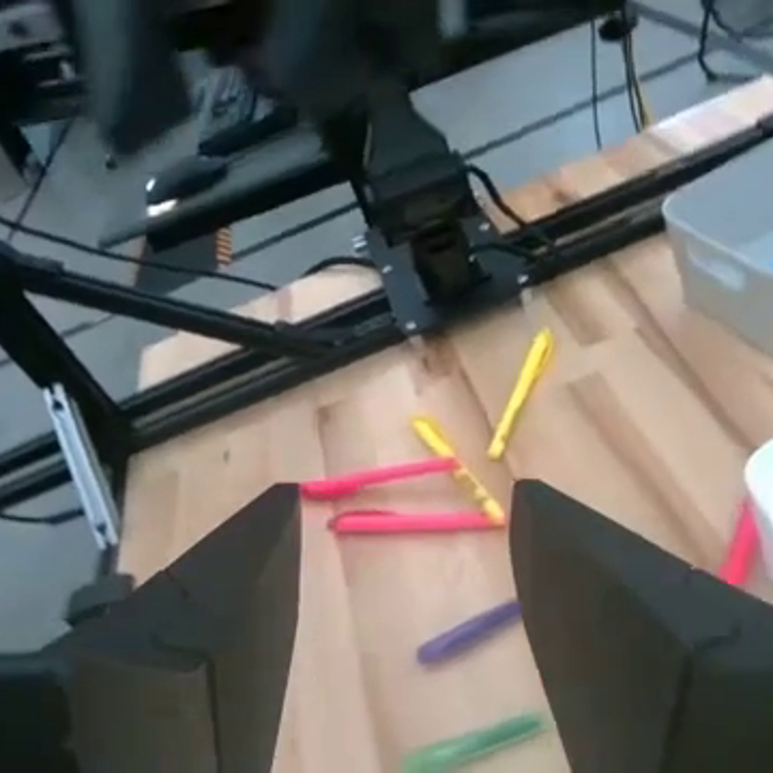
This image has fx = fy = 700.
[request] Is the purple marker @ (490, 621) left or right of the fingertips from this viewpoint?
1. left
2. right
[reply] 2
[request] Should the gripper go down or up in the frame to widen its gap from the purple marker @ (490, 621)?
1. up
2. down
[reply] 1
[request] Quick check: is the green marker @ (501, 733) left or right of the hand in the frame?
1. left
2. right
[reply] 2
